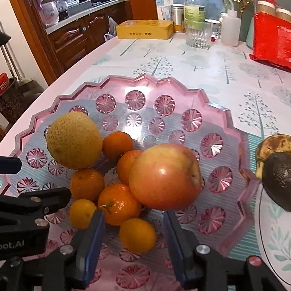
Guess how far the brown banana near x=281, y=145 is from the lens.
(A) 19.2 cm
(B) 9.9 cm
(A)
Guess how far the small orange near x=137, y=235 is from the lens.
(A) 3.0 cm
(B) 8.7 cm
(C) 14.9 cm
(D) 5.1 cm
(C)
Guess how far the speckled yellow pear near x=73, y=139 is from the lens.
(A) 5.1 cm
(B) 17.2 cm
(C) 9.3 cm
(B)
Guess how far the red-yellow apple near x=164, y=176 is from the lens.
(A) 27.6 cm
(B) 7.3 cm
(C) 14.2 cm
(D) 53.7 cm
(C)
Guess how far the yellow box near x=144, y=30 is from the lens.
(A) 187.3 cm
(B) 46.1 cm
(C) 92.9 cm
(B)
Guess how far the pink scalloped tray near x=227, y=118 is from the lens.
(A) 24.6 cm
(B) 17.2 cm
(B)
